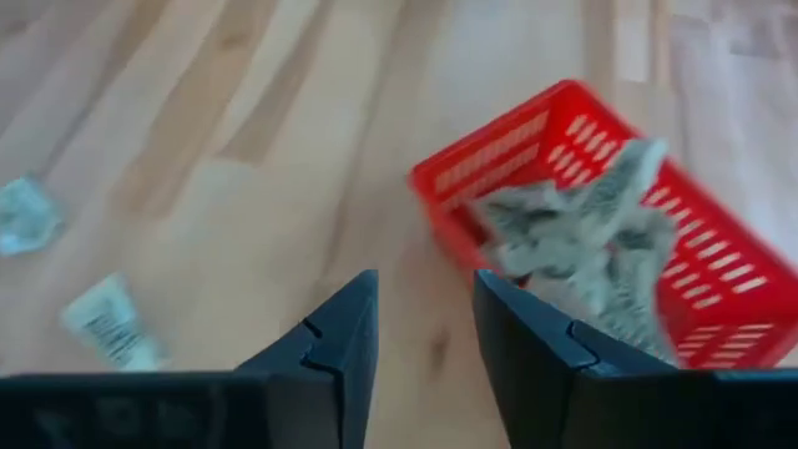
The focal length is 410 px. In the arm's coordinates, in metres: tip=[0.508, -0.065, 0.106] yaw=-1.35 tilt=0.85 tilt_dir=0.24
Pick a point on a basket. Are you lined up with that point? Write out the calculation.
Basket: pixel (698, 261)
Going straight down, the gripper lands at: (420, 360)
Gap right in the picture ≈ 0.140 m
Gap up in the picture ≈ 0.043 m
Picture right, in the arm's axes = (cos(yaw), sin(yaw)) = (cos(-1.35), sin(-1.35)) = (0.219, -0.976)
Picture up, in the arm's axes = (-sin(yaw), cos(yaw)) = (0.976, 0.219)
Move = gap right × picture right + gap up × picture up = 0.140 × (0.219, -0.976) + 0.043 × (0.976, 0.219) = (0.073, -0.127) m
Target = tip + move = (0.508, -0.065) + (0.073, -0.127) = (0.581, -0.192) m
Length of the move = √(0.073² + (-0.127)²) = 0.146 m
Lined up (within 0.02 m)? 0.146 ≥ 0.02, so no
